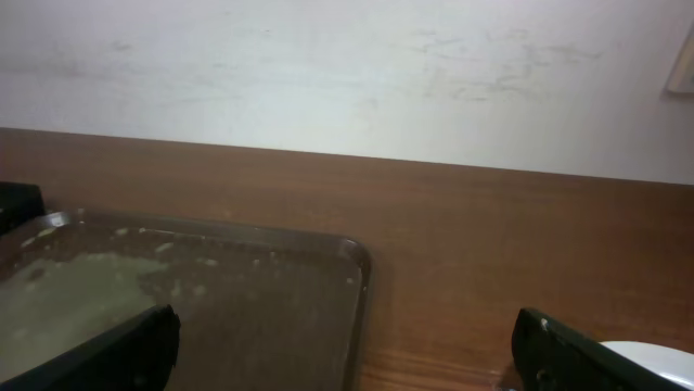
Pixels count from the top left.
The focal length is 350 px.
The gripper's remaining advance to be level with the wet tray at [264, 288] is 20 centimeters.
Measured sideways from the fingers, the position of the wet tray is 8 centimeters to the left.
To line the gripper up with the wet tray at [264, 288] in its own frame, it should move 8 centimeters to the left and 15 centimeters down.
